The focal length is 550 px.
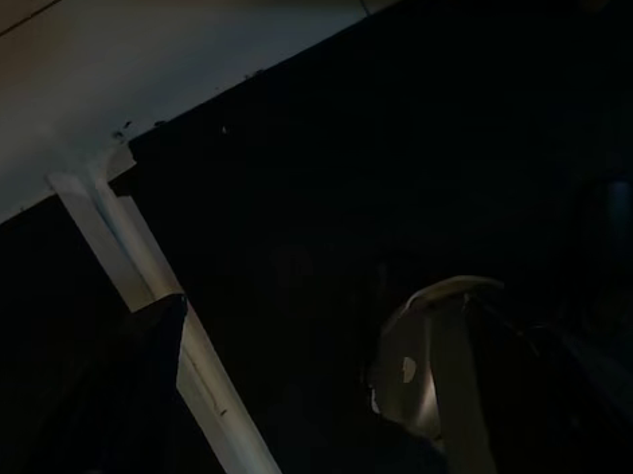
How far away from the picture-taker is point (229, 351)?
61.7 centimetres

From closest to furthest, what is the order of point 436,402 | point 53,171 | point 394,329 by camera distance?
point 436,402
point 394,329
point 53,171

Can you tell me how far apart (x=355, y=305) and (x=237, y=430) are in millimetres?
198

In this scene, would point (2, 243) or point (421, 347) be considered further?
point (2, 243)

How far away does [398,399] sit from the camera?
0.295 meters

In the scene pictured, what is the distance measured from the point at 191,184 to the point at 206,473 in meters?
0.333

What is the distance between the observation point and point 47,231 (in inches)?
23.23

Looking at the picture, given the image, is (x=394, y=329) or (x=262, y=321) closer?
(x=394, y=329)

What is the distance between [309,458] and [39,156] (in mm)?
454

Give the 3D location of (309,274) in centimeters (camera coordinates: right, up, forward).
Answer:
(-0.8, -4.3, 61.8)

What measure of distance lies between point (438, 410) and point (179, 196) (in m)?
0.439

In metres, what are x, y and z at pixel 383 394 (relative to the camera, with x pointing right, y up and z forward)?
(0.042, -0.099, 0.343)

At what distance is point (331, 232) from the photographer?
618mm

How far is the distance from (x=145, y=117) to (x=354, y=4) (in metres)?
0.257

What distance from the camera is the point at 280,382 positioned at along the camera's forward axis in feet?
2.042

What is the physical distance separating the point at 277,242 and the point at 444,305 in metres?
0.370

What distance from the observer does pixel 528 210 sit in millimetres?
619

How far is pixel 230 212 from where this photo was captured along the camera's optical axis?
607mm

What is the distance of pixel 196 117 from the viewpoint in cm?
59.6

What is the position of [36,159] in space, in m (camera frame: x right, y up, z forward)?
(-0.304, 0.085, 0.586)

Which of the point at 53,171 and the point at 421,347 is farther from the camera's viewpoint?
the point at 53,171

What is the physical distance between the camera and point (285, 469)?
62.5 cm

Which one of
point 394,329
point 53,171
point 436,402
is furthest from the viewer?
point 53,171
